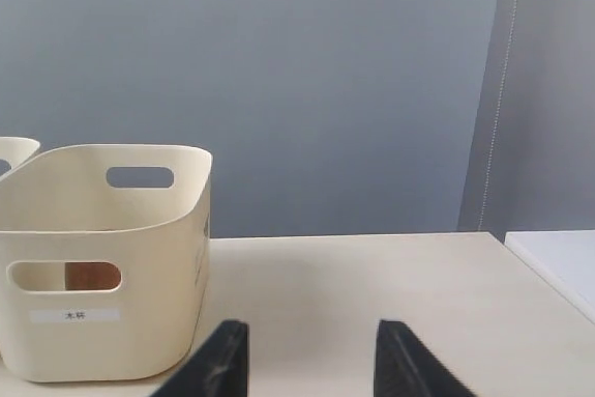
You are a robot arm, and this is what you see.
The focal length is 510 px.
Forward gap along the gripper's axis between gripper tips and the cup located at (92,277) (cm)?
Approximately 34.7 cm.
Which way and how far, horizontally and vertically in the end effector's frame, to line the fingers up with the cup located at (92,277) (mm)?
Left 212 mm; down 153 mm.
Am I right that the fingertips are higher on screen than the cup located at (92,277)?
No.
